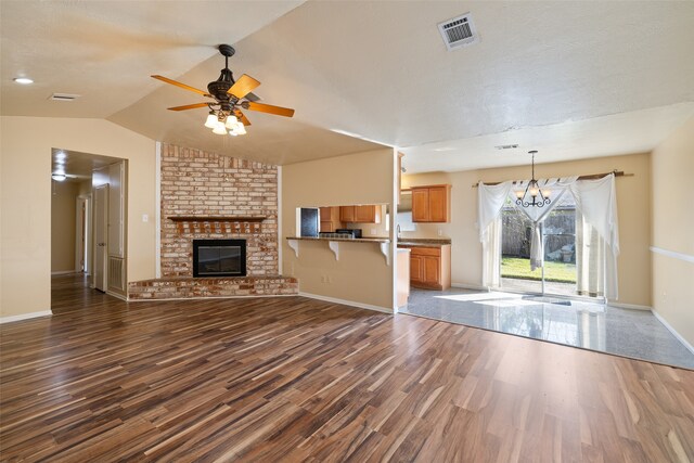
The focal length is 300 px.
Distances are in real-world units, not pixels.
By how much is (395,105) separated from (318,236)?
3.05 m

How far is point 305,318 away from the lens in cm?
416

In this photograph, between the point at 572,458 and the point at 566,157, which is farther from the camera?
the point at 566,157

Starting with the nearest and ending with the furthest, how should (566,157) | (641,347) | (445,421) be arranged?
(445,421) → (641,347) → (566,157)

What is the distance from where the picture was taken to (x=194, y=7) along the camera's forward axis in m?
2.03

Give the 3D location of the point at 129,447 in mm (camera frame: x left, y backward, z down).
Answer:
(1236, -1707, 1227)

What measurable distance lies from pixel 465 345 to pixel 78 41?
4455 millimetres

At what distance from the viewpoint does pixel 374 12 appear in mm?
2020

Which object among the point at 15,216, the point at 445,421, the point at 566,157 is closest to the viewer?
the point at 445,421

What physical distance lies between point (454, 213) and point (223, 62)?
17.4 ft

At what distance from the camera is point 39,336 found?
133 inches

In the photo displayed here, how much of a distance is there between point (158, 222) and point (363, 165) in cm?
375

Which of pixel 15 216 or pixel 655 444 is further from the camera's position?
pixel 15 216

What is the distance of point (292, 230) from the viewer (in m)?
5.67

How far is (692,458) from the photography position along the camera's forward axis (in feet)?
5.51

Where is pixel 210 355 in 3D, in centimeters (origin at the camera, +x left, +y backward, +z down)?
(133, -293, 121)

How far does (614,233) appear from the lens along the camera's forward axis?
16.2ft

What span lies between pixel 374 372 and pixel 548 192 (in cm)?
459

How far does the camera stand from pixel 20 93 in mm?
3311

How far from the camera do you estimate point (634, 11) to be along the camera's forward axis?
178 cm

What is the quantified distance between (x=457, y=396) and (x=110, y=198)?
642cm

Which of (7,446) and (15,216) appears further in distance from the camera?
(15,216)

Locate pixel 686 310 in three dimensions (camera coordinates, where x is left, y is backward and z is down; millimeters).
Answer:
(-3700, -3268, 862)
